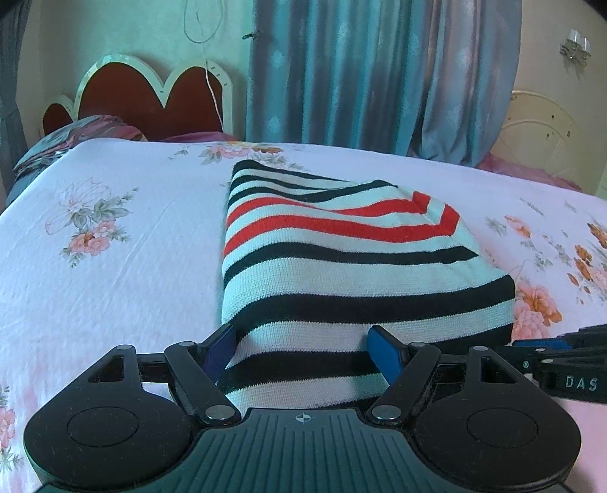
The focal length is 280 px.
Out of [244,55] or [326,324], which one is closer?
[326,324]

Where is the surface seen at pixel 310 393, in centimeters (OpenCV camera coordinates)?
(0.2, 6.6, 13.4)

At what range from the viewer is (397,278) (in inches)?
7.57

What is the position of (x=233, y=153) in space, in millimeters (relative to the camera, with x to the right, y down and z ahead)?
(-118, -177, 427)

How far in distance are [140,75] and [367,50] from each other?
120.6 cm

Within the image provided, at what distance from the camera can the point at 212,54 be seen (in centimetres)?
112.7

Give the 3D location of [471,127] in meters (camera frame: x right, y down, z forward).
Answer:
(0.941, -0.770, 1.290)

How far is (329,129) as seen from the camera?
54.49 inches

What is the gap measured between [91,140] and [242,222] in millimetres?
473

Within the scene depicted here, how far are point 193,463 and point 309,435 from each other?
0.086ft

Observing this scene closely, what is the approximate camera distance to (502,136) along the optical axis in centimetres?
138.5

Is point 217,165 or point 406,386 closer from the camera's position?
point 406,386

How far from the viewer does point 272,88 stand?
1235 millimetres

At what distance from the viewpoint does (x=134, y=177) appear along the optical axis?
347 mm

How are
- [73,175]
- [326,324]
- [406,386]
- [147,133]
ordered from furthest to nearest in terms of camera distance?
[147,133]
[73,175]
[326,324]
[406,386]

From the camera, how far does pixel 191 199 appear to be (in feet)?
1.046

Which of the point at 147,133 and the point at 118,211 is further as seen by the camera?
the point at 147,133

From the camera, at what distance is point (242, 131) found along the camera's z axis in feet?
4.572

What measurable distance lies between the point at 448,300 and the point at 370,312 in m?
0.061

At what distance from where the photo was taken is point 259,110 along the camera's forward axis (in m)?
1.308

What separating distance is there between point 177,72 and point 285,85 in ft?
1.954

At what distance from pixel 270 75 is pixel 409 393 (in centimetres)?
150.1

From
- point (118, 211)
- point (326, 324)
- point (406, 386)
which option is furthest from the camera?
point (118, 211)
